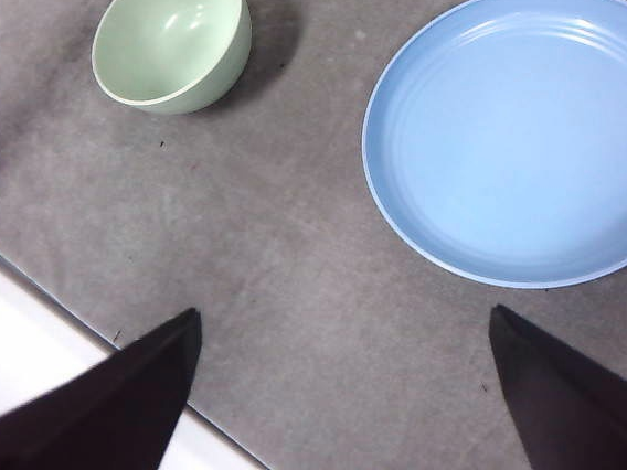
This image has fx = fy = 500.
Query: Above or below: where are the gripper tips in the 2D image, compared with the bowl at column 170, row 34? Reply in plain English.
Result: The gripper tips appear below the bowl at column 170, row 34 in the 2D image.
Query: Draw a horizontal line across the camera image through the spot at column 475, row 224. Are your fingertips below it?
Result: Yes.
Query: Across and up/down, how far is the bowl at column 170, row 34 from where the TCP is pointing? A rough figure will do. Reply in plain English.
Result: 15 cm to the left and 5 cm up in the tool frame.
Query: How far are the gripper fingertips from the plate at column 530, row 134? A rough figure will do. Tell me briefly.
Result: Close to 25 cm.
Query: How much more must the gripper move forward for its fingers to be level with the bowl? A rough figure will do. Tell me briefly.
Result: 36 cm ahead.
